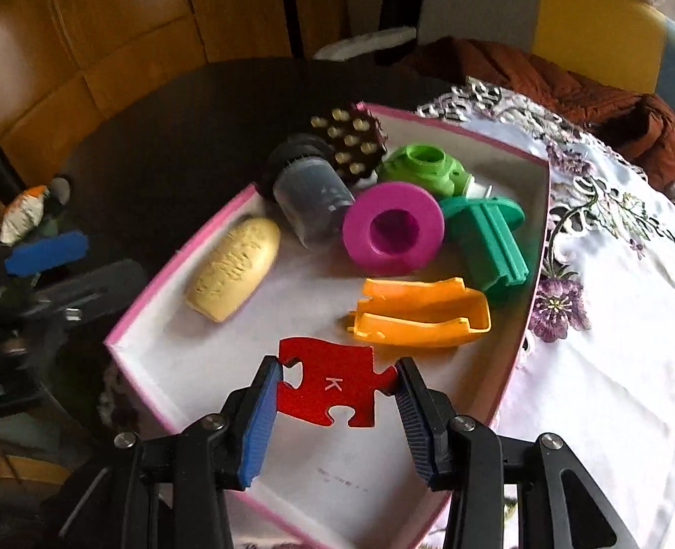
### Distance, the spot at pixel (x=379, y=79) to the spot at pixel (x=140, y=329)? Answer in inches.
It's about 17.3in.

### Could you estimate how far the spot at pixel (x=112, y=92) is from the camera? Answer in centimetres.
Estimated at 57.4cm.

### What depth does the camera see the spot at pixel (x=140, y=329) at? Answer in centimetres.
Estimated at 16.0cm.

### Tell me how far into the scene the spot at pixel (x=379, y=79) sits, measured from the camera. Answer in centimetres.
The camera is 39.1cm from the spot at pixel (x=379, y=79).

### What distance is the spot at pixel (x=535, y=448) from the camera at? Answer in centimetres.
Estimated at 6.3cm.

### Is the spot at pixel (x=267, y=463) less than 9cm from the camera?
No.

